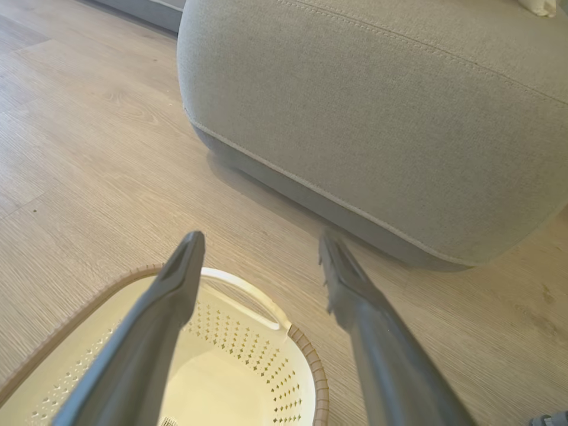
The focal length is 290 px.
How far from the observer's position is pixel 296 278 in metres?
0.493

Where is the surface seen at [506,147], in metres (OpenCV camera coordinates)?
(0.227, -0.067, 0.299)

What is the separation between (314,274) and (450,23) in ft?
1.273

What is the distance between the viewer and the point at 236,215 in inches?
21.87

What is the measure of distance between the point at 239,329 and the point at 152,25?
3.929 feet

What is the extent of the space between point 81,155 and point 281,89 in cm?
47.4

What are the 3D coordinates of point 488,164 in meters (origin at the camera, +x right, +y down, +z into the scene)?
(0.217, -0.052, 0.314)

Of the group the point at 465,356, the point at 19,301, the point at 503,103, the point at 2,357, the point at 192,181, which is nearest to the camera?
the point at 503,103

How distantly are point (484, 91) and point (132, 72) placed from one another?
893mm

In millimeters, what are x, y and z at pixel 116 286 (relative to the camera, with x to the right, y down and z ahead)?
(-161, 71, 272)

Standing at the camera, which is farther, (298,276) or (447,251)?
(298,276)

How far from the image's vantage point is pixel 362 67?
326 mm

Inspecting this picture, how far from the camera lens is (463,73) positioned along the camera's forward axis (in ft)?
0.957

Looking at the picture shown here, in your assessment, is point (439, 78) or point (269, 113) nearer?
point (439, 78)

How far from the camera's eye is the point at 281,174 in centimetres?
48.1

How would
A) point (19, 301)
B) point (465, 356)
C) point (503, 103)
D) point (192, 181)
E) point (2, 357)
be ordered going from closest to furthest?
point (503, 103)
point (2, 357)
point (19, 301)
point (465, 356)
point (192, 181)

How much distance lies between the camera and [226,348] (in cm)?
37.7

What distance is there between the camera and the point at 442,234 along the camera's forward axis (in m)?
0.389

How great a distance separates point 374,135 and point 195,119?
0.320 m

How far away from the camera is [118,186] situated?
55.1cm

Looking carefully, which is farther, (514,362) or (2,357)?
(514,362)

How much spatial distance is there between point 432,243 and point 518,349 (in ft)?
0.866

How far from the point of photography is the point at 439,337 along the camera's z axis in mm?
470
